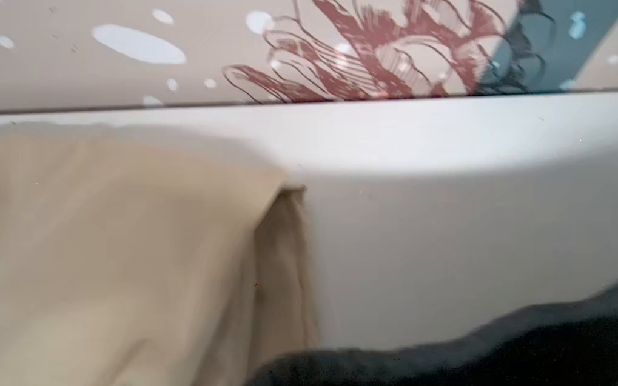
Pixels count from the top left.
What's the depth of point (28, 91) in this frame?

I'd say 30.6cm.

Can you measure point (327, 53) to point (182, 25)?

About 11.2cm apart.

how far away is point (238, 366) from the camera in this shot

I'd estimate 23.3cm.

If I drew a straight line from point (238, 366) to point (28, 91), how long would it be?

Around 26.3cm.

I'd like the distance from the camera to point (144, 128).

That's 31.3cm.

